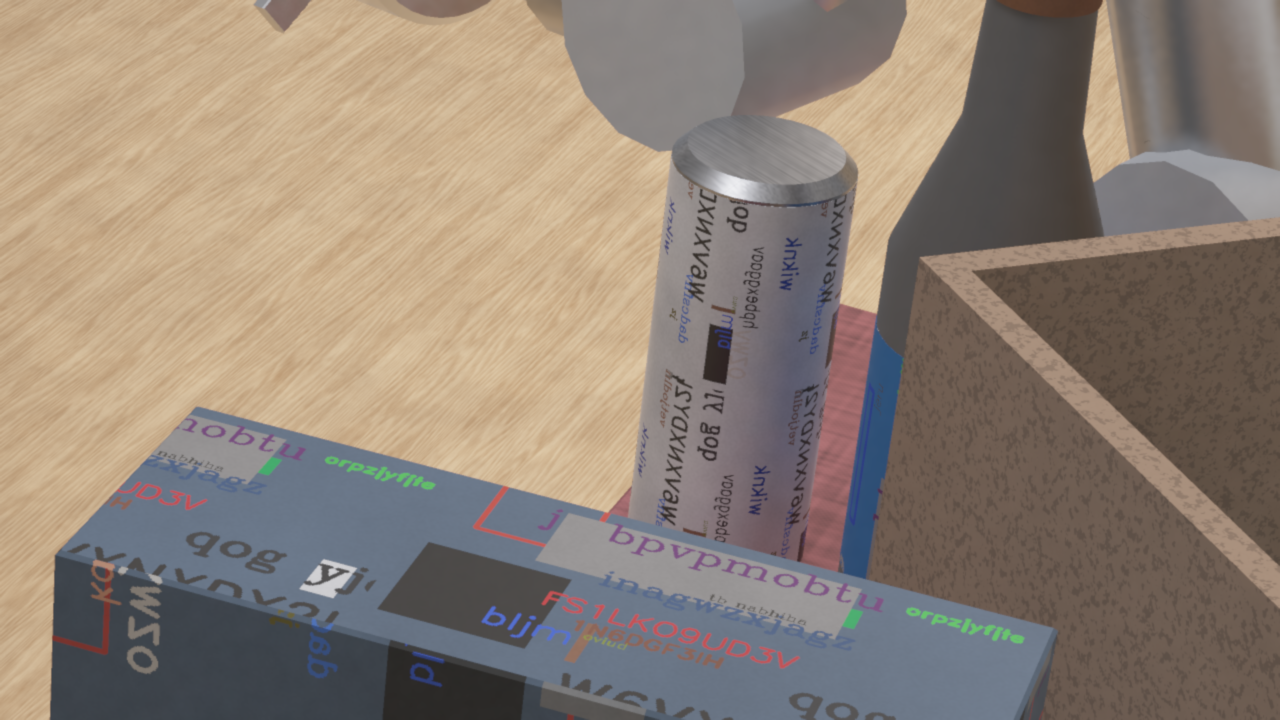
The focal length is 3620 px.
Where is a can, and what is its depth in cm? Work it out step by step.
Pixel: (743, 331)
Endpoints: (651, 319), (833, 346)
Size in pixels = sqrt((833 - 651)^2 + (346 - 319)^2) = 184 px
True size: about 5.2 cm
Distance = focal length * true size / size in pixels = 3620 * 5.2 / 184 = 102.3 cm
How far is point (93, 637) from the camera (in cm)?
63.7
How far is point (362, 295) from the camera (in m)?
2.502
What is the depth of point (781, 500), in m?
1.046
